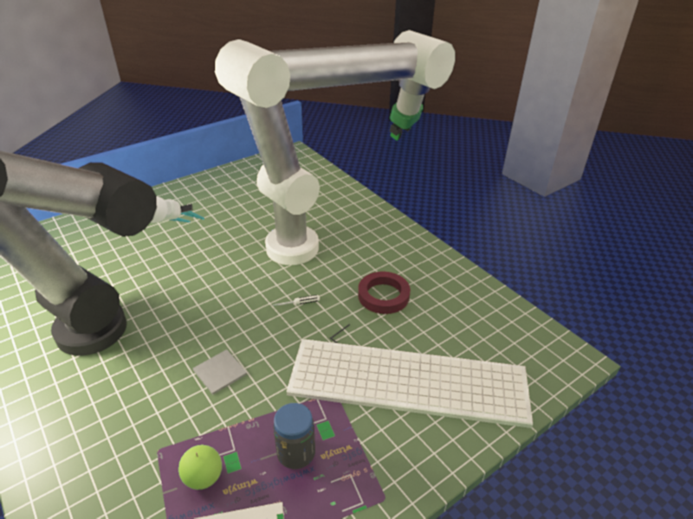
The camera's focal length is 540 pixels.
From the lens, the jar located at x=294, y=436 is about 0.813 m away.
In this image, the depth of the tile located at x=219, y=371 is roughly 1.019 m.
The distance between the lens and the screwdriver located at x=302, y=300 is 1.163 m.
Seen from the camera, the spot at x=580, y=74 lies at a depth of 2.552 m.
The scene depth at the spot at x=333, y=292 is 1.202 m.
Taking depth into account, the screwdriver located at x=302, y=300 and the tile located at x=219, y=371 are 0.239 m apart.
Looking through the camera, the spot at x=401, y=401 is about 0.959 m away.
Compared with the spot at x=139, y=464, the spot at x=567, y=47 is farther from the lens by 1.659 m.
